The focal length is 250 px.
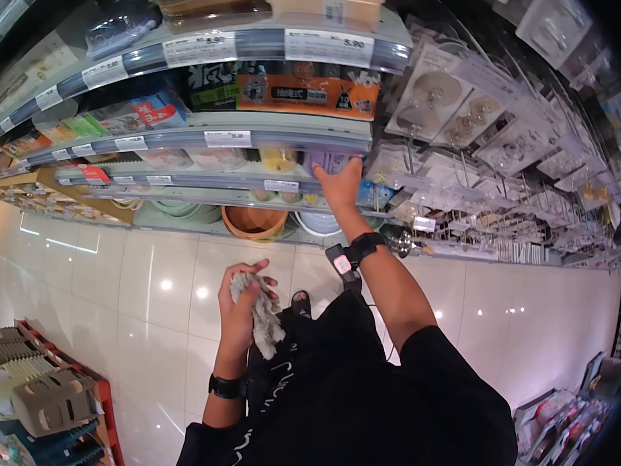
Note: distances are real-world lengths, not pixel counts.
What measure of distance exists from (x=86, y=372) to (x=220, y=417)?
197.7 cm

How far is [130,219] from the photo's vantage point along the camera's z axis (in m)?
1.199

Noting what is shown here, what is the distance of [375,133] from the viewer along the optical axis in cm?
55.9

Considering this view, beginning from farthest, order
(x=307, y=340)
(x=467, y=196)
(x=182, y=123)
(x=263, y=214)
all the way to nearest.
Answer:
(x=263, y=214) > (x=467, y=196) > (x=307, y=340) > (x=182, y=123)

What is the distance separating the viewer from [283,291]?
4.629 ft

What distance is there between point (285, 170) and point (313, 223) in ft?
1.522

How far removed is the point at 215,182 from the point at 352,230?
469 mm

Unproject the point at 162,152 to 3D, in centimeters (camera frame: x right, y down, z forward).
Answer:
(-37.3, -21.0, 52.9)

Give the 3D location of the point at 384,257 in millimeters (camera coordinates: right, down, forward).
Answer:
(119, 39, 386)

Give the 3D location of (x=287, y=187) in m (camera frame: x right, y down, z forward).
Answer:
(-0.058, -0.120, 0.643)

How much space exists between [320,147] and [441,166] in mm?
297

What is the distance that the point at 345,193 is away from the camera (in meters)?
0.432

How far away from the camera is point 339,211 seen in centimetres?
42.9

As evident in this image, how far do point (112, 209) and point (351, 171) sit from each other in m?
1.253

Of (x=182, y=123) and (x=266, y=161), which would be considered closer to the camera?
(x=182, y=123)

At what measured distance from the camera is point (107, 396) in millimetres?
1048

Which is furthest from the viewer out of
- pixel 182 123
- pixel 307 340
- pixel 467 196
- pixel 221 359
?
pixel 467 196

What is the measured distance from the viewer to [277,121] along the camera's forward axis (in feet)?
1.387

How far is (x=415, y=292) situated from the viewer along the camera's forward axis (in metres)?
0.352

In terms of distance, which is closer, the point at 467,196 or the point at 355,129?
the point at 355,129

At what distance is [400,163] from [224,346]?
52.8cm

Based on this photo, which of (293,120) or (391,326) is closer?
(391,326)

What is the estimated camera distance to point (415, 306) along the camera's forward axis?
13.42 inches
